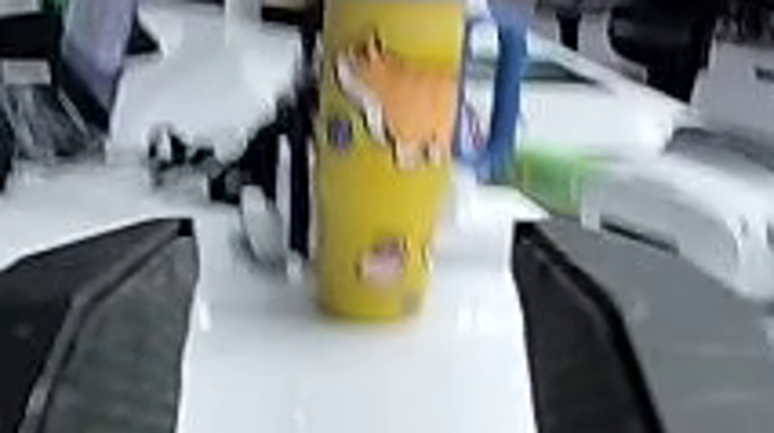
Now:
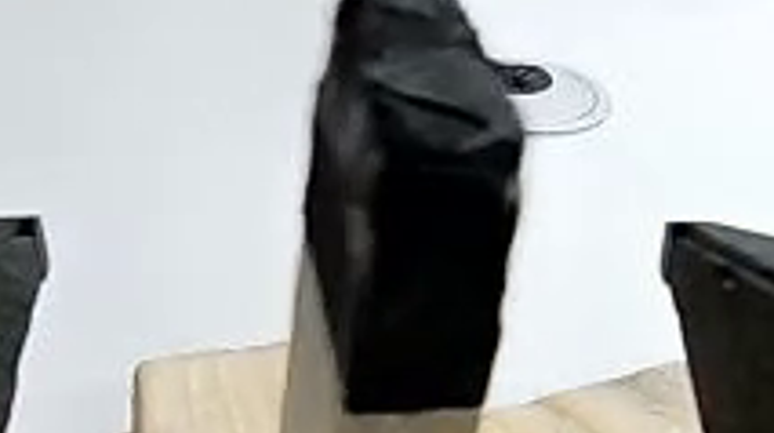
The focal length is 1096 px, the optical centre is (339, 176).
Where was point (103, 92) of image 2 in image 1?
out of view
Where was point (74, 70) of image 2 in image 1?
out of view
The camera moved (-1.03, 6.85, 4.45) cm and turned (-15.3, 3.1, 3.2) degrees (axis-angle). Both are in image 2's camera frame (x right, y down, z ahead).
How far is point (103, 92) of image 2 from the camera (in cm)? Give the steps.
Same point in image 1: out of view, so can't triangulate
Depth ≈ 38.3 cm
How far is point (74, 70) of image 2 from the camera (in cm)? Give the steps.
Same point in image 1: out of view, so can't triangulate
Depth ≈ 39.7 cm
